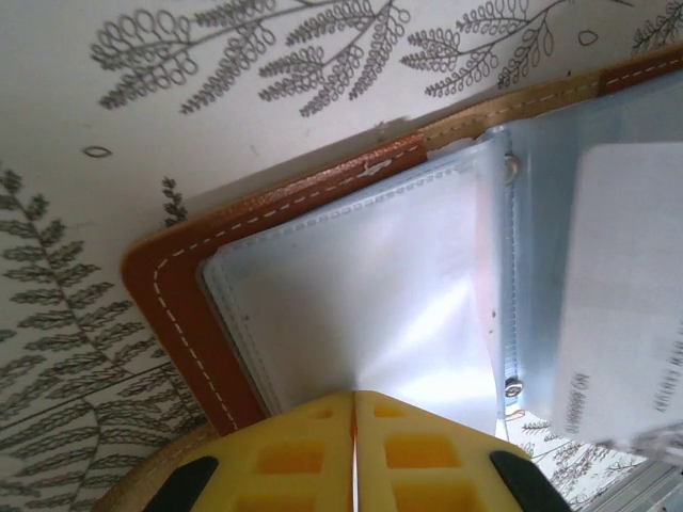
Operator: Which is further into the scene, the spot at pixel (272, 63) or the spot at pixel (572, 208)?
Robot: The spot at pixel (572, 208).
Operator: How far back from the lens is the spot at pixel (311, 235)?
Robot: About 7.4 centimeters.
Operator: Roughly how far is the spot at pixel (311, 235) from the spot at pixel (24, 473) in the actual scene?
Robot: About 6.5 centimeters.
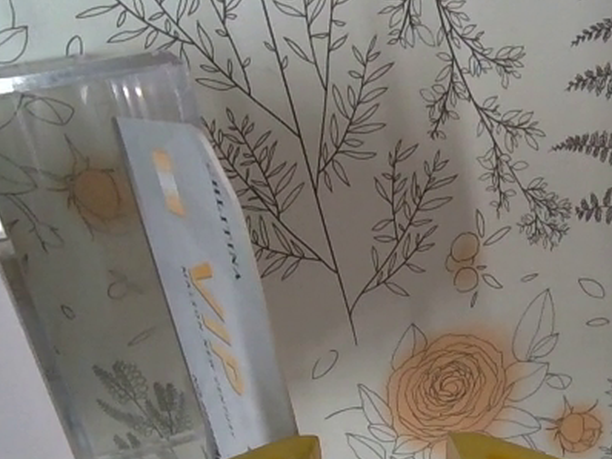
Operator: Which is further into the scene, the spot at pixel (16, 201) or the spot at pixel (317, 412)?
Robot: The spot at pixel (317, 412).
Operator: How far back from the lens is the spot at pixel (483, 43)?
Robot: About 16.0 centimeters.
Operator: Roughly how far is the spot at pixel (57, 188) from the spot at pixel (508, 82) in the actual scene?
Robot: About 12.1 centimeters.
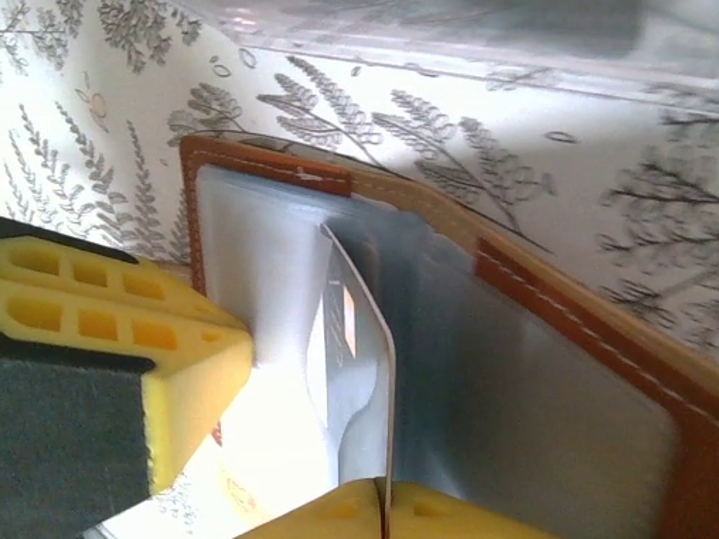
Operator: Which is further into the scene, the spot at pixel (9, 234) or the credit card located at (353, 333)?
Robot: The spot at pixel (9, 234).
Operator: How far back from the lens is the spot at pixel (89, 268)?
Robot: About 13.5 centimeters.
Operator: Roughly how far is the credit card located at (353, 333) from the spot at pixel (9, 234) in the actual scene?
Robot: About 8.5 centimeters.
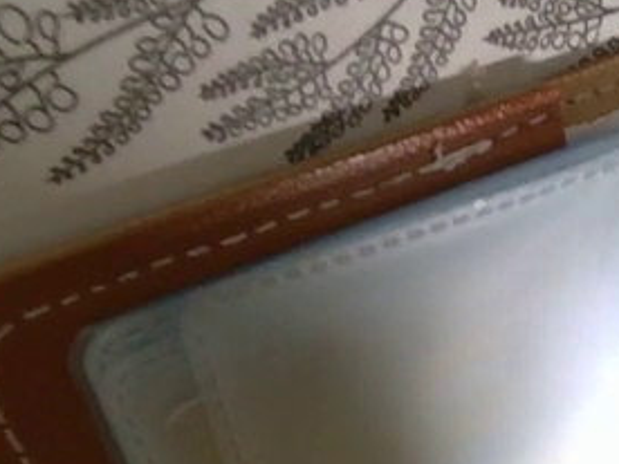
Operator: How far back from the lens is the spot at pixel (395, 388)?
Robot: About 8.0 centimeters.
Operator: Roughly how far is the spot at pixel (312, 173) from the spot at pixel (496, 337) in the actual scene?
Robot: About 2.3 centimeters.
